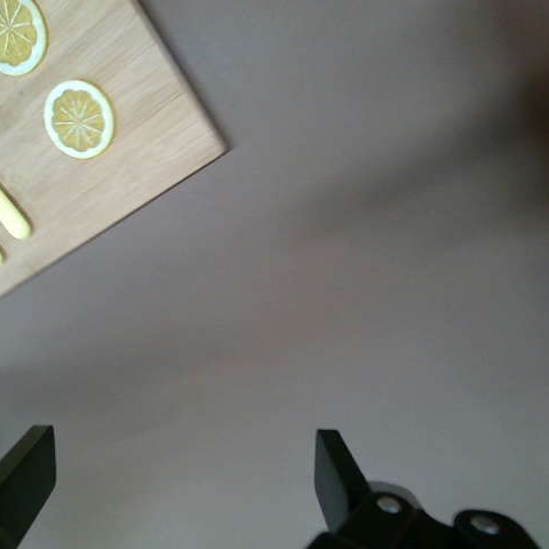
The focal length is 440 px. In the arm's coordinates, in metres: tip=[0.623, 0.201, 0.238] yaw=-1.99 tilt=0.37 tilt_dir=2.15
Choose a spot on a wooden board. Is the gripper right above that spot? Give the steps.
Wooden board: at (104, 42)
Going straight down, the gripper lands at: (260, 231)
Error right in the image ≈ -0.118 m
Error up in the image ≈ 0.145 m
Image right, in the arm's axes = (cos(yaw), sin(yaw)) = (cos(-1.99), sin(-1.99)) = (-0.407, -0.913)
Image up, in the arm's axes = (-sin(yaw), cos(yaw)) = (0.913, -0.407)
Move = error right · image right + error up · image up = -0.118 · (-0.407, -0.913) + 0.145 · (0.913, -0.407) = (0.180, 0.049) m
Goal = tip + move = (0.623, 0.201) + (0.180, 0.049) = (0.803, 0.250) m
Length of the move = √(0.180² + 0.049²) = 0.187 m
Lined up (within 0.02 m)? 0.187 ≥ 0.02, so no
